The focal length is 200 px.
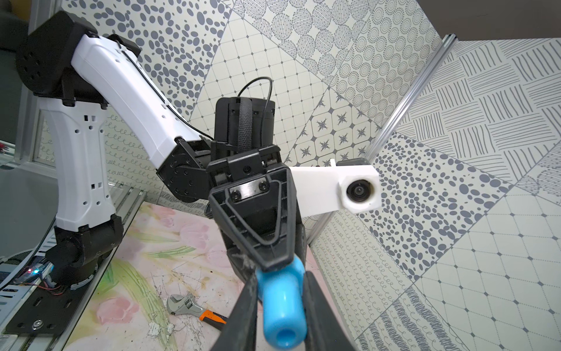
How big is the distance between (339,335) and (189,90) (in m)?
0.640

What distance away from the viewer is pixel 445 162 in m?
0.598

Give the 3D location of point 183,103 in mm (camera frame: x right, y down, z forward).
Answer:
(-279, -189, 583)

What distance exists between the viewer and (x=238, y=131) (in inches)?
8.71

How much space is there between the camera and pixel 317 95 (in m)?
0.669

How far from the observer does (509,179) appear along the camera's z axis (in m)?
0.472

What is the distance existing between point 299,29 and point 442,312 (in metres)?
0.801

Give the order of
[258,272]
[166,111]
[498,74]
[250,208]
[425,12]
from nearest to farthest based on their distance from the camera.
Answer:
[258,272]
[250,208]
[166,111]
[498,74]
[425,12]

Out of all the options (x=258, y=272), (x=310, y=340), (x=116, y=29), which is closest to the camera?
(x=310, y=340)

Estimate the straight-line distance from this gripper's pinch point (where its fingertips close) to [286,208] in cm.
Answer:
4.4

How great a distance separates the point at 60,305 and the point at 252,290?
495 mm

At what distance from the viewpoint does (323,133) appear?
29.29 inches

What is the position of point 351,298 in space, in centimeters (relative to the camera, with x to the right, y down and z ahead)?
(26.8, 42.9, 71.0)

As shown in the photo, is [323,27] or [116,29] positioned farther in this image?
[323,27]

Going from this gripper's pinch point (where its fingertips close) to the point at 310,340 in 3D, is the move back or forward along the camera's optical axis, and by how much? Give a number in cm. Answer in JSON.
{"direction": "back", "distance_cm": 2.4}

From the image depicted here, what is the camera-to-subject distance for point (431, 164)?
2.061ft

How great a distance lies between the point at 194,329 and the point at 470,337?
62.1cm

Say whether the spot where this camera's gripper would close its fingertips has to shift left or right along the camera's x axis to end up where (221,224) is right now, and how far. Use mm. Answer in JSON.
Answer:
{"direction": "left", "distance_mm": 39}

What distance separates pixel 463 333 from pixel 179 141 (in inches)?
27.66

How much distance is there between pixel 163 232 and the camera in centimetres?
58.9

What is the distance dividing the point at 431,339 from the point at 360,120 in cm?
64.2

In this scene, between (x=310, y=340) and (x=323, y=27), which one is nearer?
(x=310, y=340)

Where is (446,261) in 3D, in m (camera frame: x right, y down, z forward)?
(0.449, 0.222, 0.521)

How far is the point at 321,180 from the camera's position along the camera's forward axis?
0.581 ft

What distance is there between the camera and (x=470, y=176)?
0.537 metres

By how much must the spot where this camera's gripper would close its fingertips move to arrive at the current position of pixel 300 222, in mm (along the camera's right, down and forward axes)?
(19, -10, 74)

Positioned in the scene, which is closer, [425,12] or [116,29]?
[116,29]
